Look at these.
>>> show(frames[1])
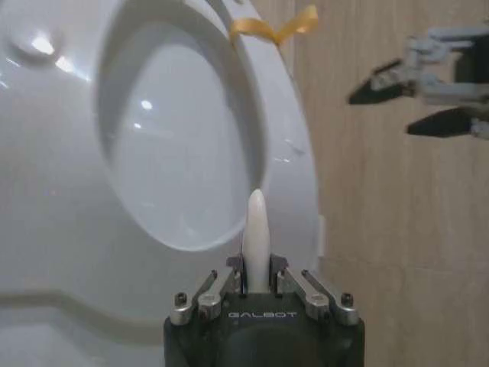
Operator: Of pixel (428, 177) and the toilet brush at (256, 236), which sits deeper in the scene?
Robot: It would be pixel (428, 177).
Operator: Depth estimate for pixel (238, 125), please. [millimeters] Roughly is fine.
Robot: I'd estimate 385 millimetres.
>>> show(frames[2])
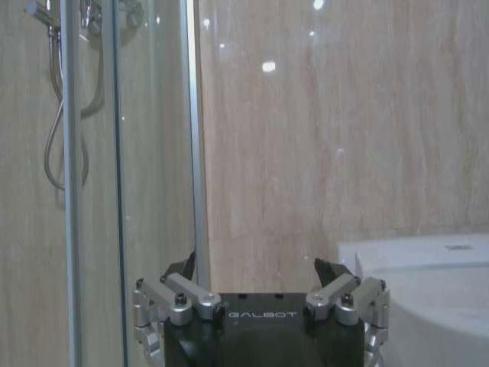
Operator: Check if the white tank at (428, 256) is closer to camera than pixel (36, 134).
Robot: yes
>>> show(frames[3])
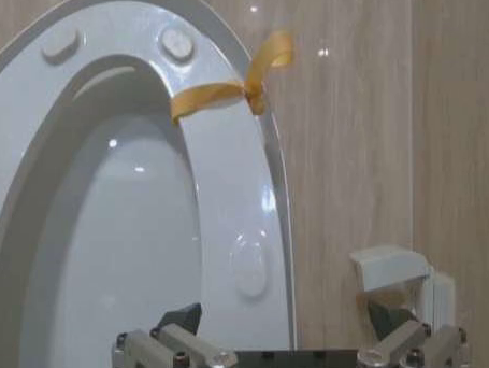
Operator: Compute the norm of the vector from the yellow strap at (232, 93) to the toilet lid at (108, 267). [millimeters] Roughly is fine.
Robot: Somewhere around 206 millimetres.
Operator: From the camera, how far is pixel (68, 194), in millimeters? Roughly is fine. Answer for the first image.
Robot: That's 201 millimetres.
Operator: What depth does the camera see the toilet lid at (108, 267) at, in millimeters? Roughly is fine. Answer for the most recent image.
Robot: Depth: 417 millimetres.
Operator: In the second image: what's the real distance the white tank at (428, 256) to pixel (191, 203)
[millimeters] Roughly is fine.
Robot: About 609 millimetres, straight-line.
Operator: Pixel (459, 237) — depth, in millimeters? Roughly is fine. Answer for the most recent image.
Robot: Looks like 530 millimetres.
